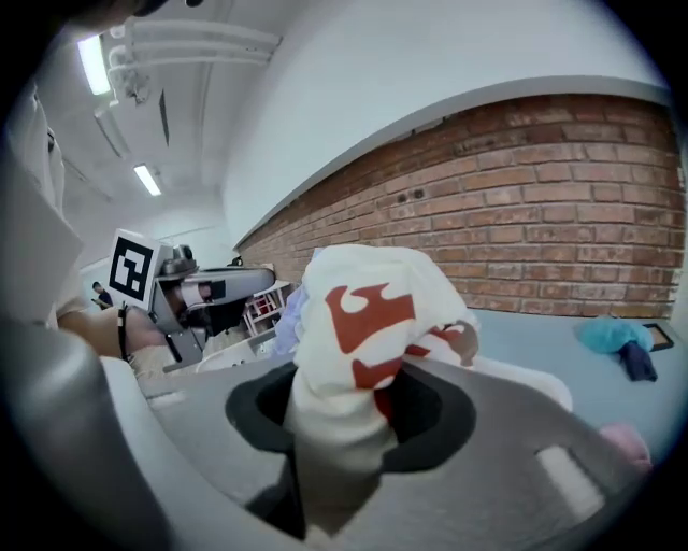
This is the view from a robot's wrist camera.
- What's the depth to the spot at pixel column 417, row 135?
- 18.5 in from the camera.
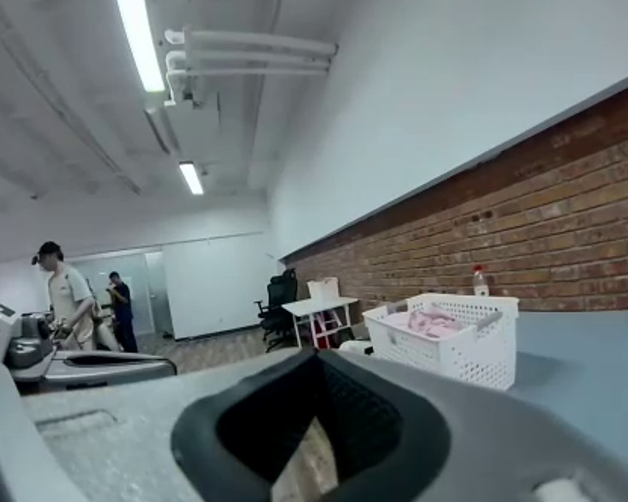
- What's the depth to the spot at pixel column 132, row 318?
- 130.2 in from the camera.
